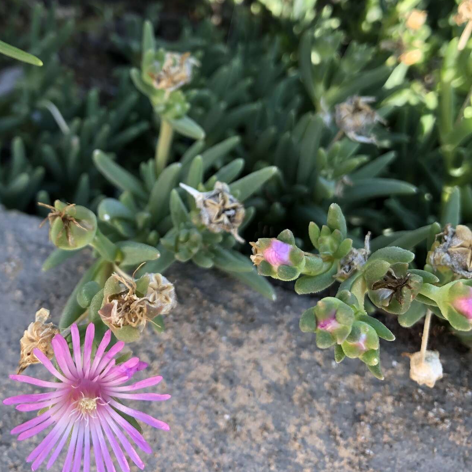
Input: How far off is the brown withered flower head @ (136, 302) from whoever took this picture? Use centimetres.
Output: It's roughly 23.1 centimetres from the lens.
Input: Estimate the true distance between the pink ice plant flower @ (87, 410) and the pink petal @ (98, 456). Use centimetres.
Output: The distance is about 1.1 centimetres.
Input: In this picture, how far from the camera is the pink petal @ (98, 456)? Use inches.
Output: I'd say 9.0 inches.
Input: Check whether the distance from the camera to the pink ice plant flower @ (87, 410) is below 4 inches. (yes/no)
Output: No.
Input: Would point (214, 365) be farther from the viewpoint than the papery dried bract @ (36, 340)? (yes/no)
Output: Yes.
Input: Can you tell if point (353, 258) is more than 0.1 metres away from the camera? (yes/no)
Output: Yes.
